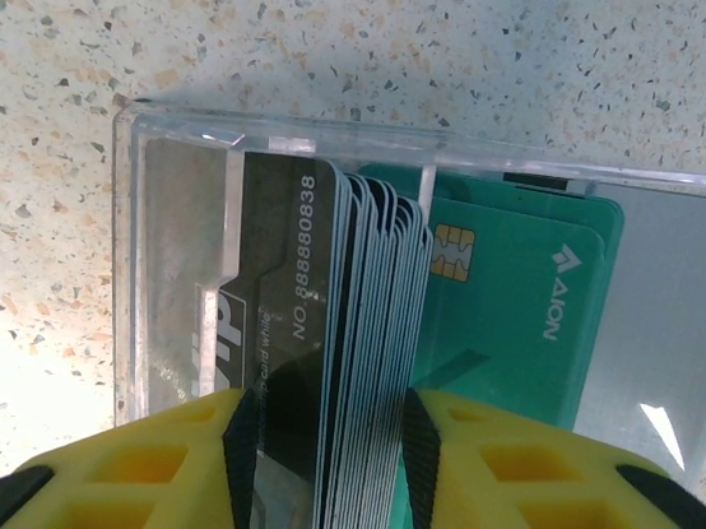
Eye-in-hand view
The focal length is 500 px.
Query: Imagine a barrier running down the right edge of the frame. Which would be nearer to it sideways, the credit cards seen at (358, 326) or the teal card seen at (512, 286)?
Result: the teal card
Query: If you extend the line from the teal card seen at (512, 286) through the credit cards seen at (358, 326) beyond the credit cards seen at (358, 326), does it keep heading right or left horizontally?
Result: left
